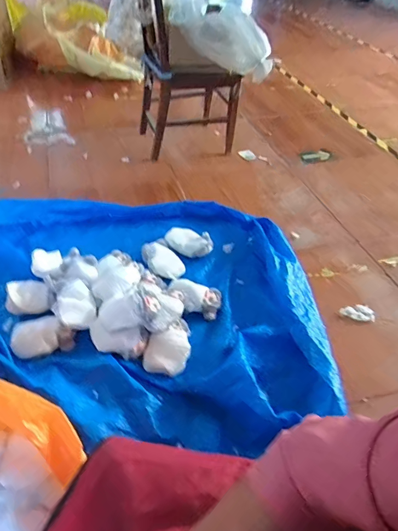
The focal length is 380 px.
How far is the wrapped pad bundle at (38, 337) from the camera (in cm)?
112.0
